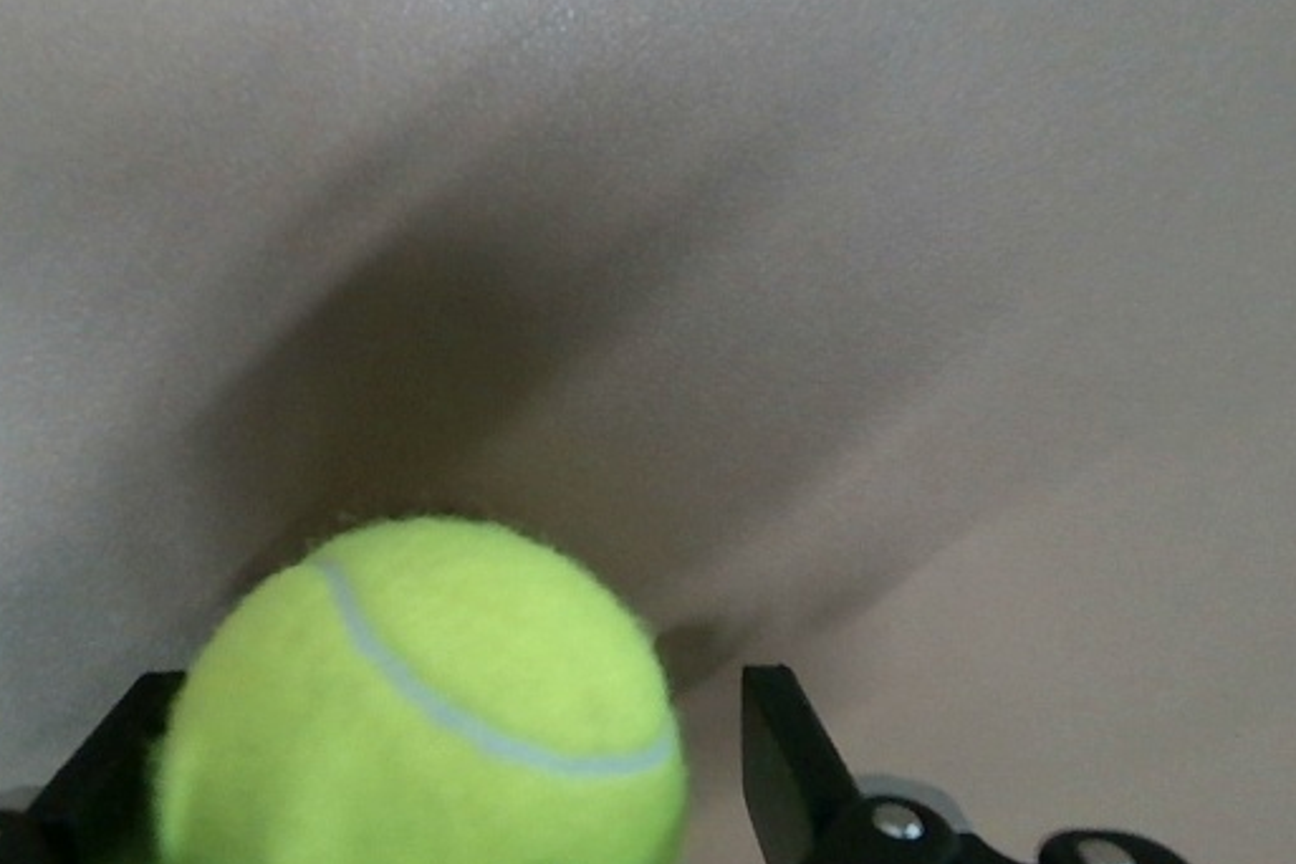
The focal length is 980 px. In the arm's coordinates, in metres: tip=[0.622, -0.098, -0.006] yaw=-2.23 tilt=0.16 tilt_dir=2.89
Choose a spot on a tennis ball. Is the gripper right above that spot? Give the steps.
Tennis ball: at (423, 736)
Going straight down, the gripper lands at: (469, 683)
Gap right in the image ≈ -0.005 m
Gap up in the image ≈ 0.029 m (measured in the arm's xy plane; from this camera angle, the point appears below the landing spot)
Image right, in the arm's axes = (cos(yaw), sin(yaw)) = (cos(-2.23), sin(-2.23)) = (-0.612, -0.790)
Image up, in the arm's axes = (-sin(yaw), cos(yaw)) = (0.790, -0.612)
Move = gap right × image right + gap up × image up = -0.005 × (-0.612, -0.790) + 0.029 × (0.790, -0.612) = (0.026, -0.014) m
Goal = tip + move = (0.622, -0.098) + (0.026, -0.014) = (0.648, -0.112) m
Distance to move = √(0.026² + (-0.014)²) = 0.030 m
Lined up (within 0.02 m)? 0.030 ≥ 0.02, so no
